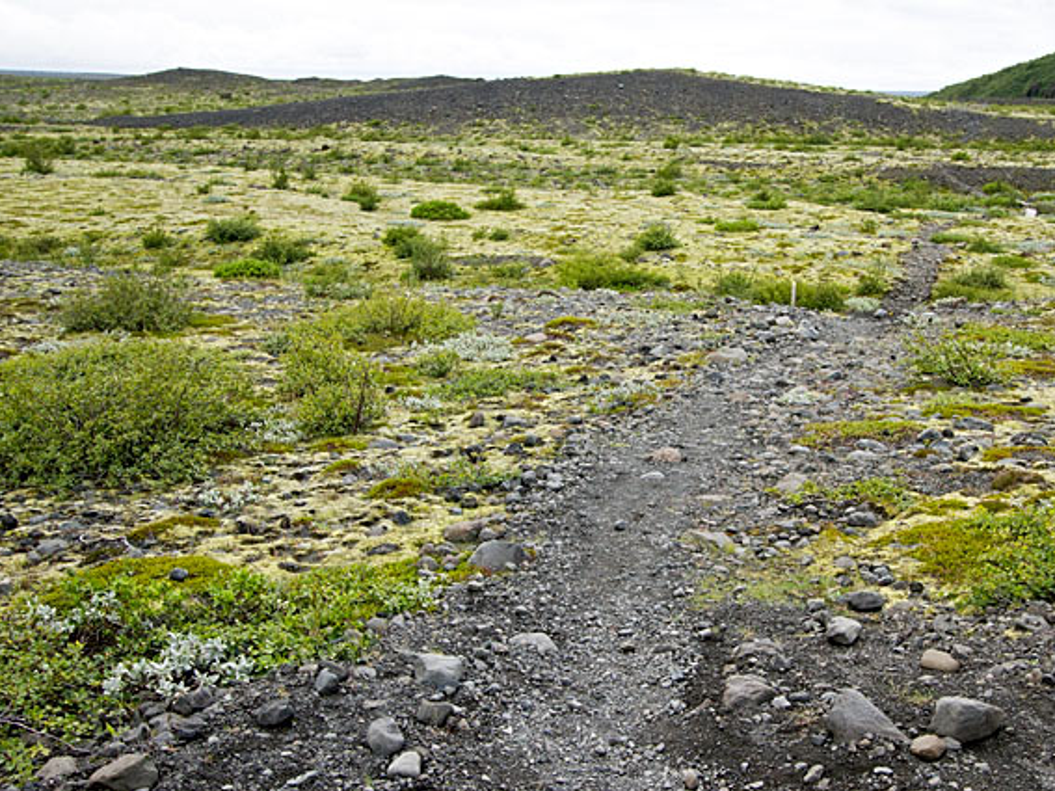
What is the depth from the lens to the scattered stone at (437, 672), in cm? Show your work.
Edge pixels: (415, 672), (465, 672)
Real size across the line of sight ≈ 32.9 cm
Apparent size = 465 − 415 = 50 px
Focal length ≈ 880 px
Depth = focal length × real size / apparent size = 880 × 32.9 / 50 = 579.0 cm
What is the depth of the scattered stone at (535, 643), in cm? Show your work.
Edge pixels: (509, 638), (557, 651)
Real size across the line of sight ≈ 36.3 cm
Apparent size = √((557 − 509)² + (651 − 638)²) = 50 px
Depth = focal length × real size / apparent size = 880 × 36.3 / 50 = 638.9 cm
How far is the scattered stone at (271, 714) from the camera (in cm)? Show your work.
Edge pixels: (252, 714), (294, 714)
Real size across the line of sight ≈ 26.0 cm
Apparent size = 294 − 252 = 42 px
Depth = focal length × real size / apparent size = 880 × 26.0 / 42 = 544.8 cm
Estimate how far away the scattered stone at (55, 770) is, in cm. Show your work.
Edge pixels: (37, 772), (78, 767)
Real size across the line of sight ≈ 22.9 cm
Apparent size = √((78 − 37)² + (772 − 767)²) = 41 px
Depth = focal length × real size / apparent size = 880 × 22.9 / 41 = 491.5 cm
